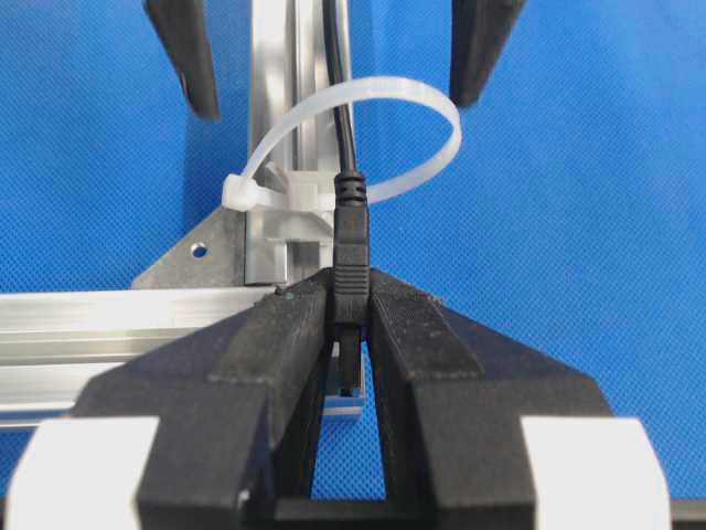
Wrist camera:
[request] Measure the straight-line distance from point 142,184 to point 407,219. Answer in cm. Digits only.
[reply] 8.4
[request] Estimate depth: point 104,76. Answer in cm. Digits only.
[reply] 23.7
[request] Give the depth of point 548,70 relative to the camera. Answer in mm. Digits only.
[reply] 246
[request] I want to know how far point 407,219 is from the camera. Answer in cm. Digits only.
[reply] 22.1
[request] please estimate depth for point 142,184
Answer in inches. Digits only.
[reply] 8.7
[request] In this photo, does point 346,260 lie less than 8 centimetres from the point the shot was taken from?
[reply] no
